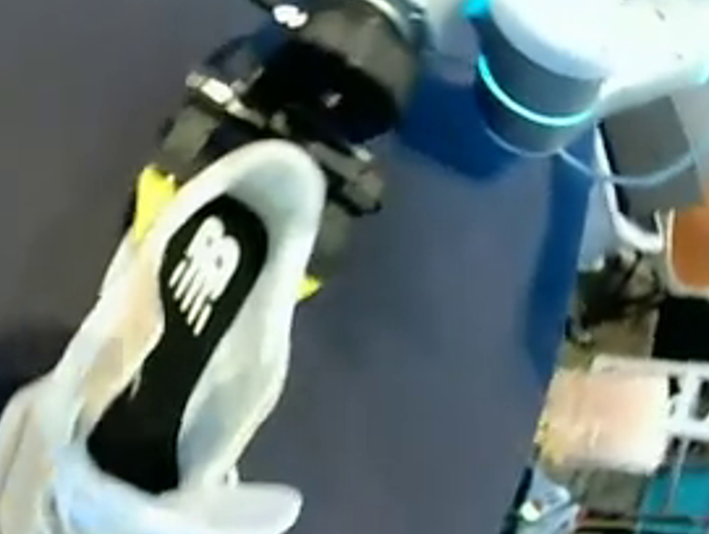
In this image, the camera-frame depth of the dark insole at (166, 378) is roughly 27.3 cm.
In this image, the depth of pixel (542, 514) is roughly 106.2 cm.
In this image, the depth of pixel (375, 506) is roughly 36.9 cm.
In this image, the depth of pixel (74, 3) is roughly 33.5 cm.
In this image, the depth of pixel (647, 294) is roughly 204.4 cm.
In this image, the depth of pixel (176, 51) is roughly 37.1 cm.
